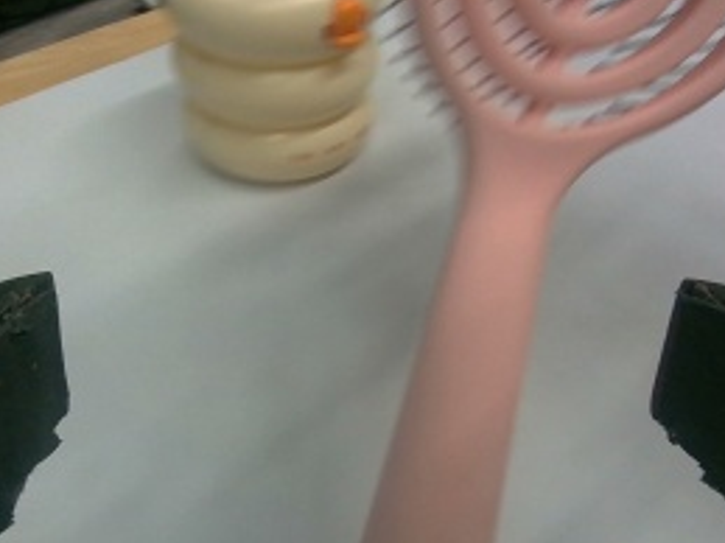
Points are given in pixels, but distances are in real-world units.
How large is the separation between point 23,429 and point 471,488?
0.085 m

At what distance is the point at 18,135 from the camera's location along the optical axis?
1.087 feet

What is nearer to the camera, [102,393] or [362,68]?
[102,393]

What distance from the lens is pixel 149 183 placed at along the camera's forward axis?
0.308 metres

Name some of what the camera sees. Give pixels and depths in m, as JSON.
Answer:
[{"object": "handle", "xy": [485, 320], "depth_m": 0.125}]

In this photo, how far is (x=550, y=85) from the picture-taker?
4.86 inches

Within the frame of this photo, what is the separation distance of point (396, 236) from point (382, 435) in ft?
0.343

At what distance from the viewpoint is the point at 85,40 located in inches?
17.71

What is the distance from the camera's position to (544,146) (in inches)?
4.94

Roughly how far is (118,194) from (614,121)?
0.248m

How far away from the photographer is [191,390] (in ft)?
0.743

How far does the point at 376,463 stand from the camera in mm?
212

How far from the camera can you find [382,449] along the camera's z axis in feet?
0.709

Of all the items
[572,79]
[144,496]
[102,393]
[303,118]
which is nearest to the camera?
[572,79]

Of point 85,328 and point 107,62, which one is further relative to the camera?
point 107,62

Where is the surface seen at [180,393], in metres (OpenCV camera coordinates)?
(-0.069, 0.046, 0.225)

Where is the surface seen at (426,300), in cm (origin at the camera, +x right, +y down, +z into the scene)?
(2.7, 1.3, 26.6)

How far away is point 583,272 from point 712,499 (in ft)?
0.343
